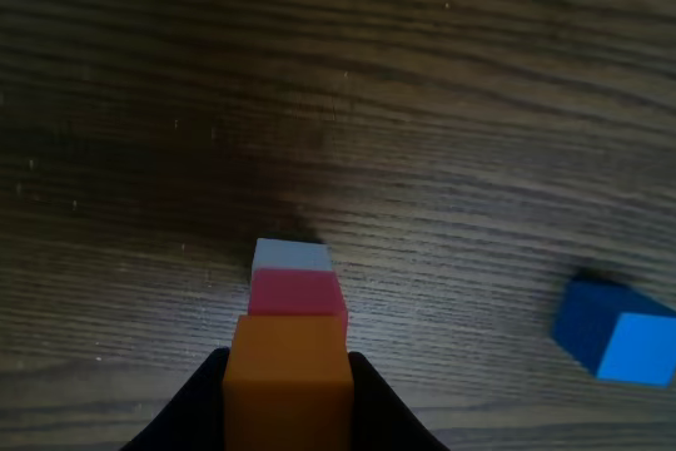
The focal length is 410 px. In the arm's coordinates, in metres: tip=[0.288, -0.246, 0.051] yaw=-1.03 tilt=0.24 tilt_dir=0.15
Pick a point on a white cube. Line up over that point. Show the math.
White cube: pixel (292, 254)
Where the gripper would land: (283, 376)
Error right in the picture ≈ 0.004 m
Error up in the picture ≈ 0.015 m
Picture right, in the arm's axes = (cos(yaw), sin(yaw)) = (cos(-1.03), sin(-1.03)) = (0.515, -0.857)
Picture up, in the arm's axes = (-sin(yaw), cos(yaw)) = (0.857, 0.515)
Move = error right × picture right + error up × picture up = 0.004 × (0.515, -0.857) + 0.015 × (0.857, 0.515) = (0.015, 0.004) m
New position = tip + move = (0.288, -0.246) + (0.015, 0.004) = (0.303, -0.242) m
Length of the move = √(0.015² + 0.004²) = 0.016 m
Lined up before the move (within 0.02 m)? 0.016 < 0.02, so yes
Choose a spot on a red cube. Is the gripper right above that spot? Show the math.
Red cube: pixel (298, 291)
Where the gripper would land: (283, 376)
Error right in the picture ≈ 0.005 m
Error up in the picture ≈ 0.013 m
Picture right, in the arm's axes = (cos(yaw), sin(yaw)) = (cos(-1.03), sin(-1.03)) = (0.515, -0.857)
Picture up, in the arm's axes = (-sin(yaw), cos(yaw)) = (0.857, 0.515)
Move = error right × picture right + error up × picture up = 0.005 × (0.515, -0.857) + 0.013 × (0.857, 0.515) = (0.014, 0.002) m
New position = tip + move = (0.288, -0.246) + (0.014, 0.002) = (0.302, -0.244) m
Length of the move = √(0.014² + 0.002²) = 0.014 m
Lined up (within 0.02 m)? 0.014 < 0.02, so yes
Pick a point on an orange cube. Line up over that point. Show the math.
Orange cube: pixel (288, 365)
Where the gripper would land: (283, 376)
Error right in the picture ≈ 0.002 m
Error up in the picture ≈ 0.011 m
Picture right, in the arm's axes = (cos(yaw), sin(yaw)) = (cos(-1.03), sin(-1.03)) = (0.515, -0.857)
Picture up, in the arm's axes = (-sin(yaw), cos(yaw)) = (0.857, 0.515)
Move = error right × picture right + error up × picture up = 0.002 × (0.515, -0.857) + 0.011 × (0.857, 0.515) = (0.010, 0.004) m
New position = tip + move = (0.288, -0.246) + (0.010, 0.004) = (0.298, -0.242) m
Length of the move = √(0.010² + 0.004²) = 0.011 m
Lined up before the move (within 0.02 m)? 0.011 < 0.02, so yes
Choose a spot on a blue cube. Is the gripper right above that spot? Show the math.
Blue cube: pixel (624, 331)
Where the gripper would land: (283, 376)
Error right in the picture ≈ 0.115 m
Error up in the picture ≈ -0.010 m (measured parallel to the ground, though from here the point appears above the landing spot)
Picture right, in the arm's axes = (cos(yaw), sin(yaw)) = (cos(-1.03), sin(-1.03)) = (0.515, -0.857)
Picture up, in the arm's axes = (-sin(yaw), cos(yaw)) = (0.857, 0.515)
Move = error right × picture right + error up × picture up = 0.115 × (0.515, -0.857) + (-0.010) × (0.857, 0.515) = (0.051, -0.104) m
New position = tip + move = (0.288, -0.246) + (0.051, -0.104) = (0.339, -0.350) m
Length of the move = √(0.051² + (-0.104)²) = 0.116 m
Lined up (within 0.02 m)? 0.116 ≥ 0.02, so no
